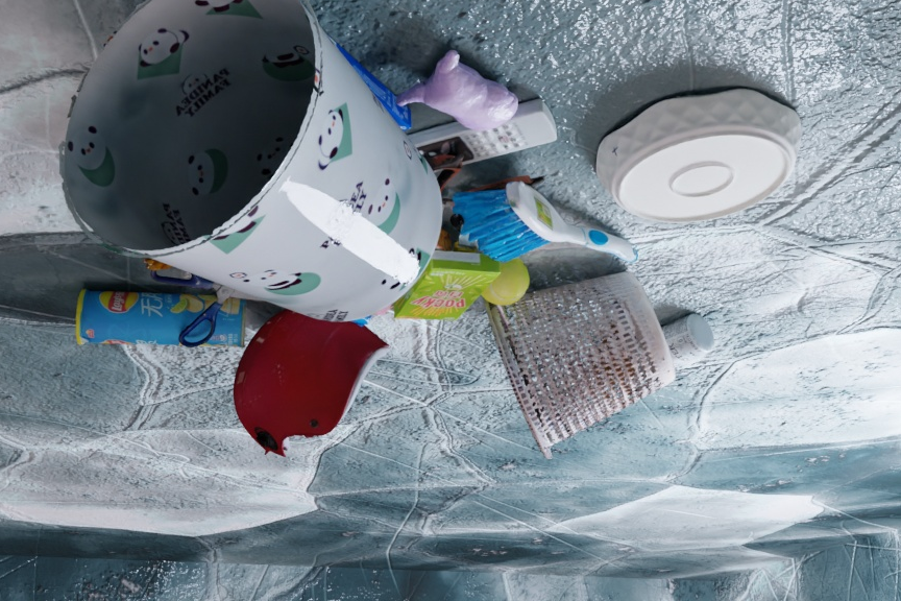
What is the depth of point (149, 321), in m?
1.202
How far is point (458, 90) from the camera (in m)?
0.859
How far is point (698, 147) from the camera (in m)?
0.962
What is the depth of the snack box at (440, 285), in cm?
114.7
